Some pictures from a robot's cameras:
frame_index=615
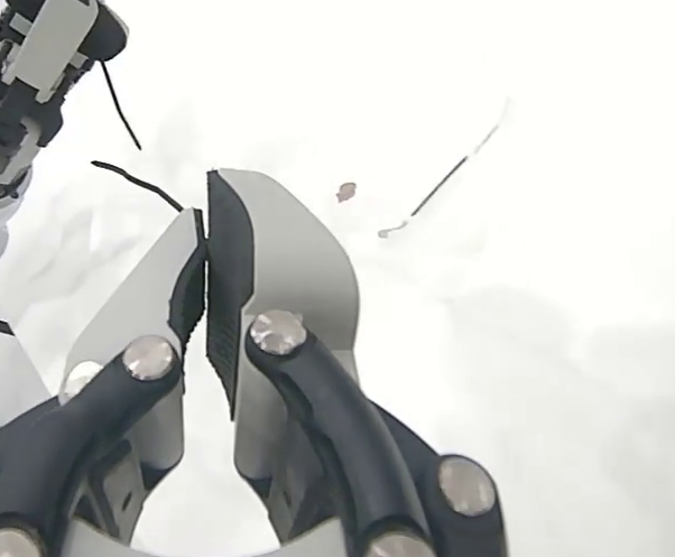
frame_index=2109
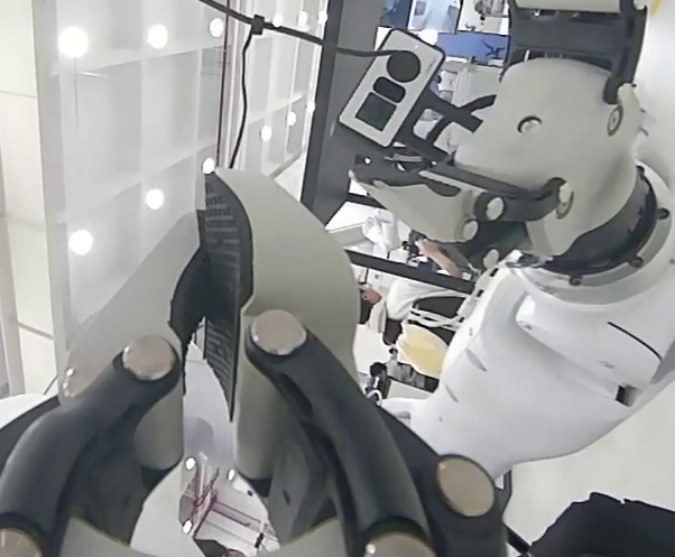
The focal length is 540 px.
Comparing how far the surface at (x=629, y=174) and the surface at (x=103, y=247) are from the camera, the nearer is the surface at (x=629, y=174).
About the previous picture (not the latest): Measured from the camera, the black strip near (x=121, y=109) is 458 millimetres away.
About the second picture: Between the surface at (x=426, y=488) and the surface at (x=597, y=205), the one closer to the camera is the surface at (x=426, y=488).
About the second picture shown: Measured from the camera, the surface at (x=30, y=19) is 2280 millimetres away.
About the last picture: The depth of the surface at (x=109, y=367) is 81 millimetres.
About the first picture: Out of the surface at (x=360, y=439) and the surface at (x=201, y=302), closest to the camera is the surface at (x=360, y=439).
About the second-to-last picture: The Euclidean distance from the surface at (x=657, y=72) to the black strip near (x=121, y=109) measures 404 millimetres.
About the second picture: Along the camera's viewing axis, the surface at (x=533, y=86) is 210 millimetres out.
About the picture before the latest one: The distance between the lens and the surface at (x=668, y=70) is 268 millimetres.
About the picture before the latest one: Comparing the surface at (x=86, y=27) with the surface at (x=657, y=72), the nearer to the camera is the surface at (x=86, y=27).
